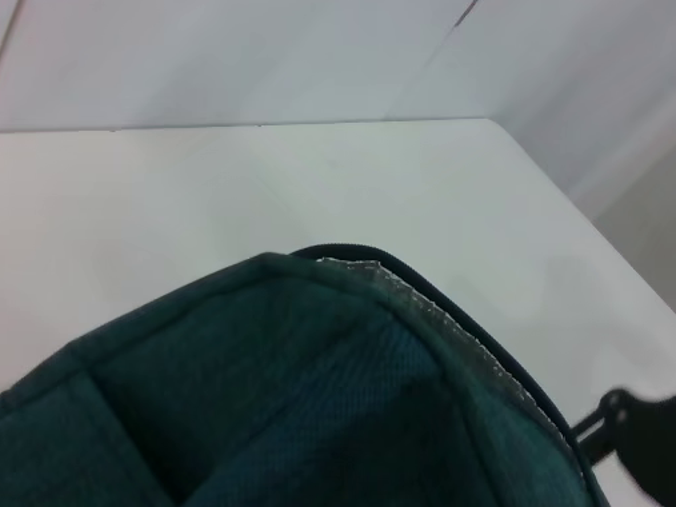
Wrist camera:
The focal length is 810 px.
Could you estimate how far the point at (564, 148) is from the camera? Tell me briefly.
The point at (564, 148) lies at roughly 116.4 centimeters from the camera.

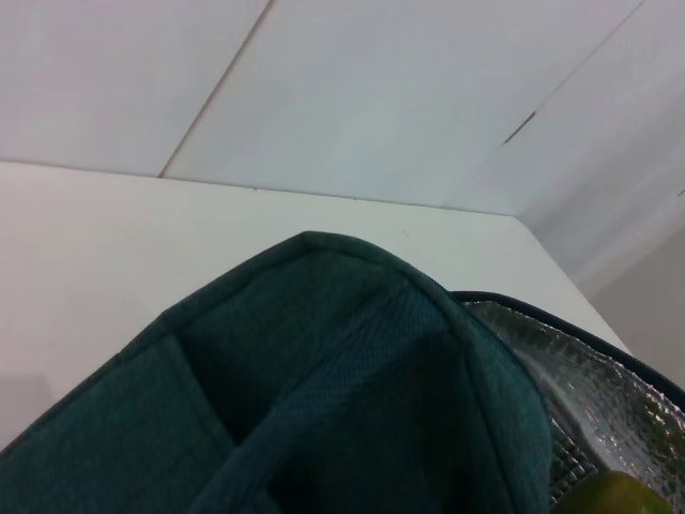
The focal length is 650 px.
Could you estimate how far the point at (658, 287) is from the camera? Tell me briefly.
The point at (658, 287) lies at roughly 160.5 centimeters from the camera.

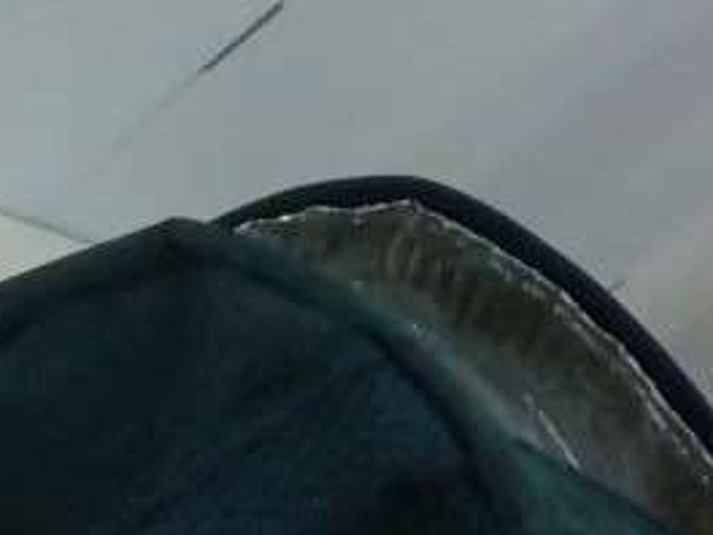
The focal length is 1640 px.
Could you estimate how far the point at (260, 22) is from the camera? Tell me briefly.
The point at (260, 22) lies at roughly 68.0 centimeters from the camera.

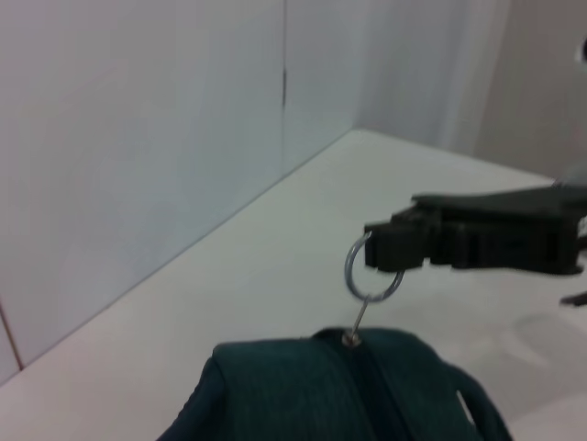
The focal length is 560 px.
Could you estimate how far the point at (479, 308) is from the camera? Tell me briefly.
The point at (479, 308) lies at roughly 54.5 centimeters from the camera.

